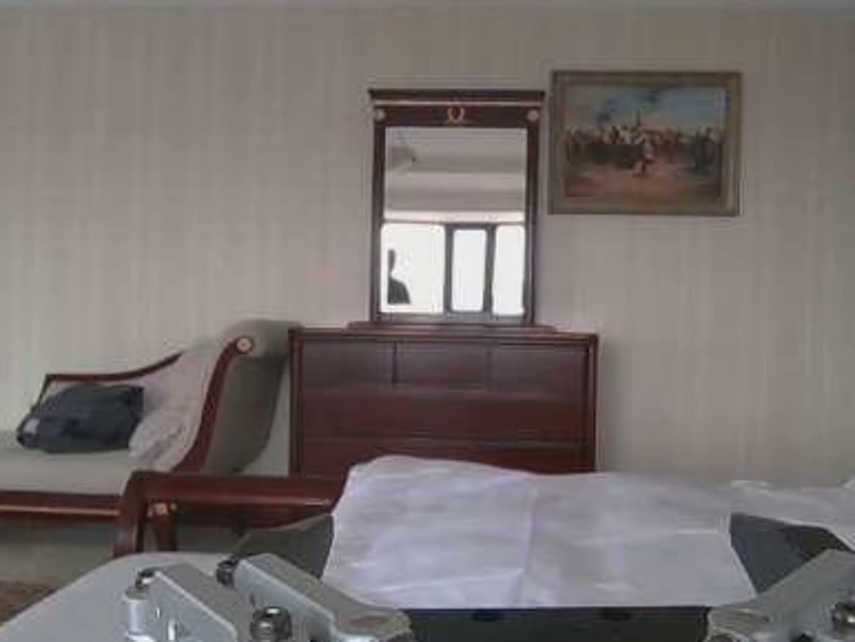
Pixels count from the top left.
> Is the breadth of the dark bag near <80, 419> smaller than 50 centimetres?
Yes.
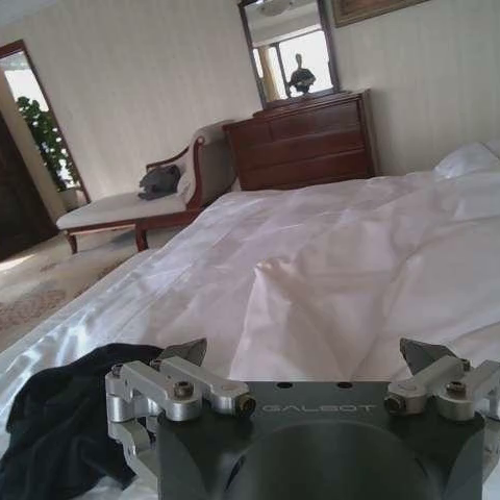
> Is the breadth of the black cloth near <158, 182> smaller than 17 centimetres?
No.
